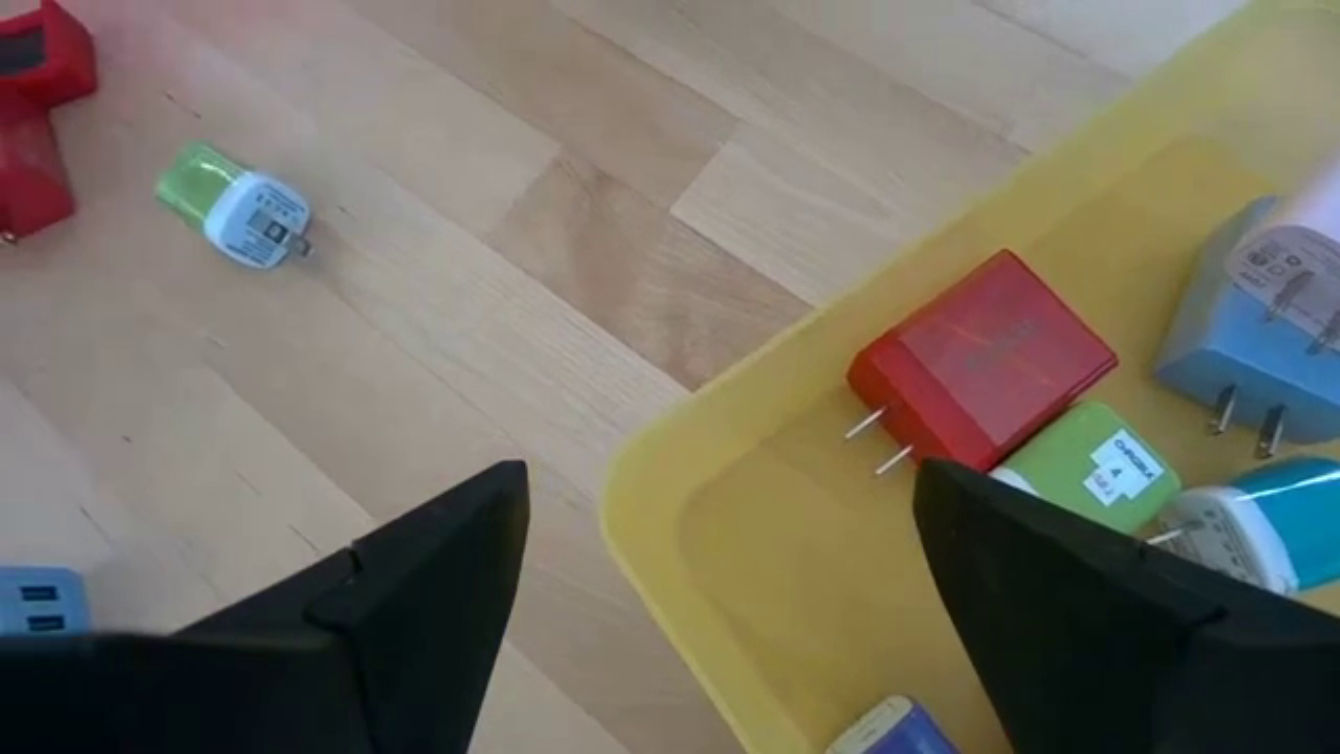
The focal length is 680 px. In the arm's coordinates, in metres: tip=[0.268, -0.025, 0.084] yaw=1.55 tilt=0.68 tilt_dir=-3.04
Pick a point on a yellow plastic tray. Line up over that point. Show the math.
Yellow plastic tray: at (761, 535)
Spot straight below the gripper: (739, 542)
Error right in the picture ≈ 0.007 m
Error up in the picture ≈ 0.002 m
Picture right, in the arm's axes = (cos(yaw), sin(yaw)) = (cos(1.55), sin(1.55)) = (0.021, 1.000)
Picture up, in the arm's axes = (-sin(yaw), cos(yaw)) = (-1.000, 0.021)
Move = error right * picture right + error up * picture up = 0.007 * (0.021, 1.000) + 0.002 * (-1.000, 0.021) = (-0.002, 0.007) m
Goal = tip + move = (0.268, -0.025) + (-0.002, 0.007) = (0.266, -0.018) m
Length of the move = sqrt((-0.002)^2 + 0.007^2) = 0.007 m
Lined up before moving (within 0.02 m)? 0.007 < 0.02, so yes
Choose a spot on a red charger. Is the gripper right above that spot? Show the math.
Red charger: at (970, 375)
Spot straight below the gripper: (739, 542)
Error right in the picture ≈ 0.064 m
Error up in the picture ≈ 0.040 m
Picture right, in the arm's axes = (cos(yaw), sin(yaw)) = (cos(1.55), sin(1.55)) = (0.021, 1.000)
Picture up, in the arm's axes = (-sin(yaw), cos(yaw)) = (-1.000, 0.021)
Move = error right * picture right + error up * picture up = 0.064 * (0.021, 1.000) + 0.040 * (-1.000, 0.021) = (-0.039, 0.065) m
Goal = tip + move = (0.268, -0.025) + (-0.039, 0.065) = (0.229, 0.040) m
Length of the move = sqrt((-0.039)^2 + 0.065^2) = 0.076 m
Lined up (within 0.02 m)? 0.076 >= 0.02, so no
